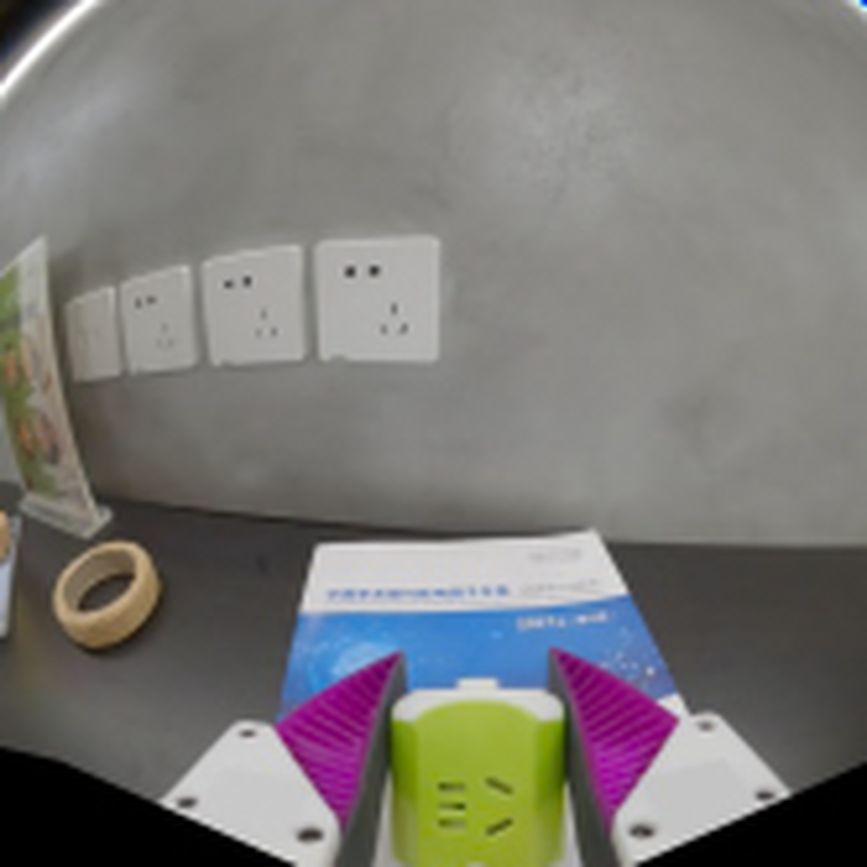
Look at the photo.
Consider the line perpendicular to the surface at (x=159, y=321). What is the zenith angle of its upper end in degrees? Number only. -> 89
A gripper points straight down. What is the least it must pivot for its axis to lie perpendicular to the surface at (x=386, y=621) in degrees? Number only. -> 2
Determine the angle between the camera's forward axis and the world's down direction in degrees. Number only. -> 66
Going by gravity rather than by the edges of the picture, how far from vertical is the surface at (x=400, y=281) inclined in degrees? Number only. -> 1
